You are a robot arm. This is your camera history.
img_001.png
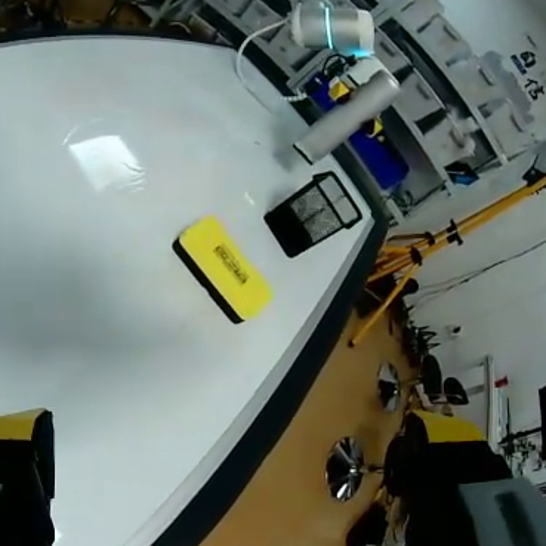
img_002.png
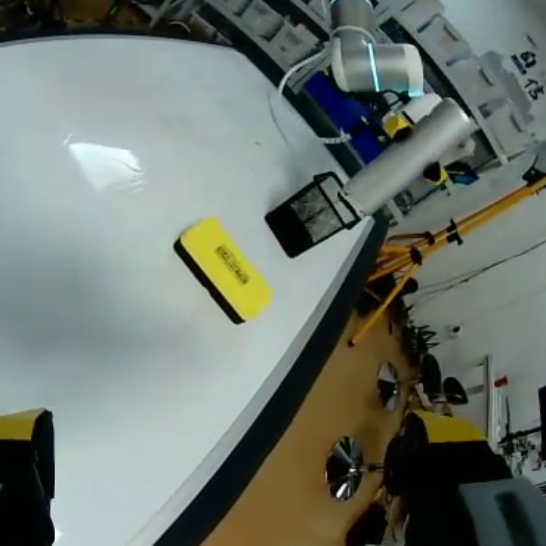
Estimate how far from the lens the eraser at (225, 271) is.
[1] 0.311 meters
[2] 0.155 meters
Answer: [1]
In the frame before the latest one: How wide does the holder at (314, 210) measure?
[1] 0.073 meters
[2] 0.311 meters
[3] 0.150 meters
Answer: [1]
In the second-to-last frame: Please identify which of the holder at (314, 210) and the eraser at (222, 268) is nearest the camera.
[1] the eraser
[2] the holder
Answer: [1]
